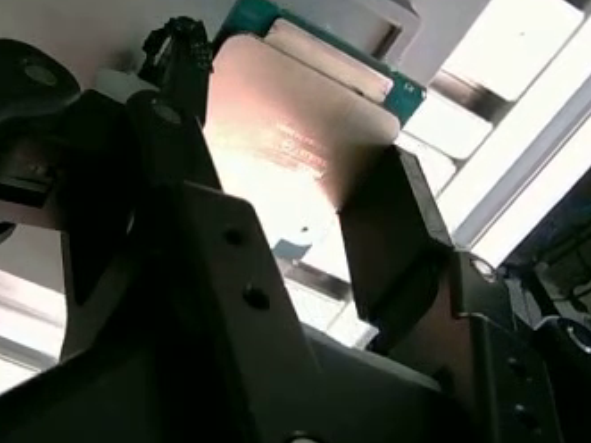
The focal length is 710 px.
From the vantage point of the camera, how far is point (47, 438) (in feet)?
0.210

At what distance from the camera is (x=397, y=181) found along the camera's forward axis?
14.9 centimetres

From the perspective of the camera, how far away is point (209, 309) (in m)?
0.077

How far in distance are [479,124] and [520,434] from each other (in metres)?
0.143

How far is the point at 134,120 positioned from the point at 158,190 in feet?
0.062

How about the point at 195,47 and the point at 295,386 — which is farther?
the point at 195,47

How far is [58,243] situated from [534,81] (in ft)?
0.502

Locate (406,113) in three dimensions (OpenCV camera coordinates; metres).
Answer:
(0.023, -0.023, 0.152)

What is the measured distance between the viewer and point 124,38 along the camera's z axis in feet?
0.599

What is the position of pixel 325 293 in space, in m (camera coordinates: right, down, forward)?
(0.010, 0.025, 0.251)

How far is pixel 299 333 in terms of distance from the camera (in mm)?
82

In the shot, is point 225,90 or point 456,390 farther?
point 225,90

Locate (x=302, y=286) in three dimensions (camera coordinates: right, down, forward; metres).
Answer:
(0.002, 0.022, 0.248)

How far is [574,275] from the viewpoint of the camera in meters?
1.290

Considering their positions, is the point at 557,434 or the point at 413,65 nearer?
the point at 557,434

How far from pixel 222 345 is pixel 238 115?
0.265 feet

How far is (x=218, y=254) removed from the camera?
85mm

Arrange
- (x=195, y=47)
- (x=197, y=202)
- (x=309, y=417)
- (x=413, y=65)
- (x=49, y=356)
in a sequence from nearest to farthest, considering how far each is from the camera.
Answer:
(x=309, y=417) → (x=197, y=202) → (x=195, y=47) → (x=413, y=65) → (x=49, y=356)

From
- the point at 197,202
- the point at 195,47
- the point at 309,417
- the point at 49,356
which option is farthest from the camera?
the point at 49,356

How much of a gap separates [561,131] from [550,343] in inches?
4.90

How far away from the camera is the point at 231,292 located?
8.1 centimetres

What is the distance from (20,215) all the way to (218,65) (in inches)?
2.08

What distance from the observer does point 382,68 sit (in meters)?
0.148
